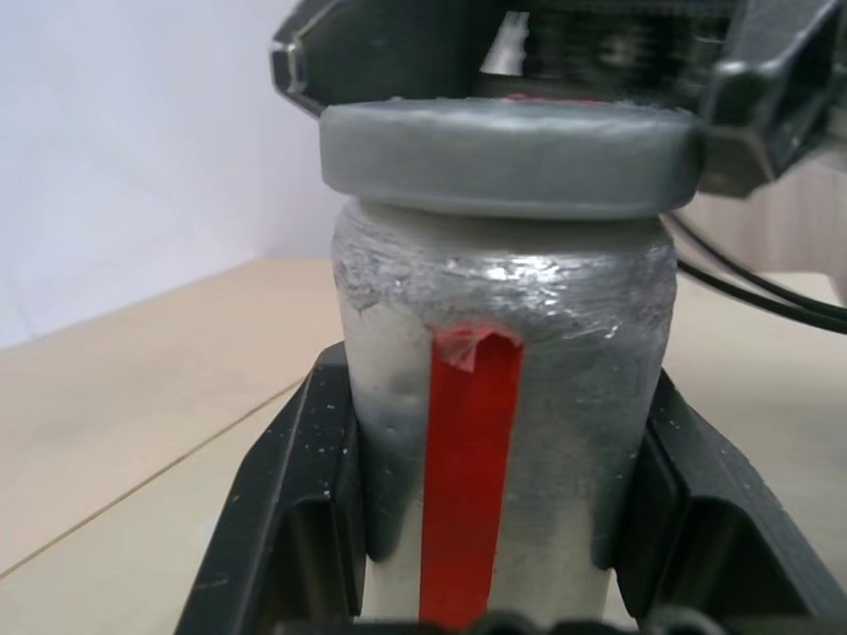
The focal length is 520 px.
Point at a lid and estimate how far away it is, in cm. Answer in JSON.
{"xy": [511, 152], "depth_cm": 5.2}
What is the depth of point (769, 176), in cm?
6.0
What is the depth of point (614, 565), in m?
0.07
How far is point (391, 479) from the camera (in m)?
0.07
